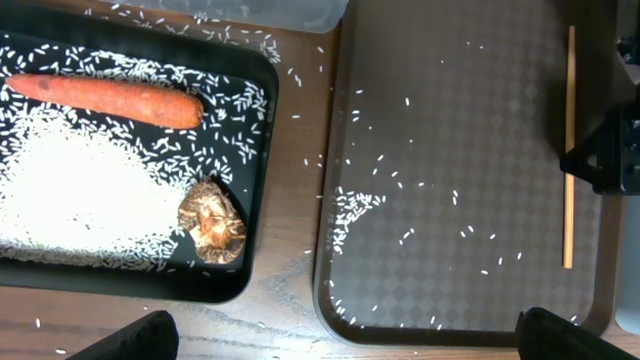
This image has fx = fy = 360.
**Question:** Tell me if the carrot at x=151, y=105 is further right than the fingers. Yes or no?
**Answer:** No.

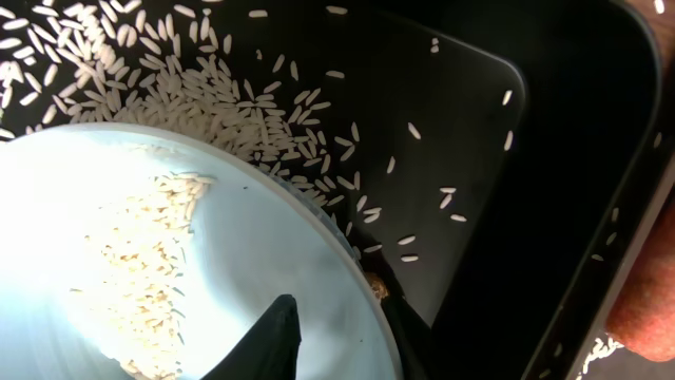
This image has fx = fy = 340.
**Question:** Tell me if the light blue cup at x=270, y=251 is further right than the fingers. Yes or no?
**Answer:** No.

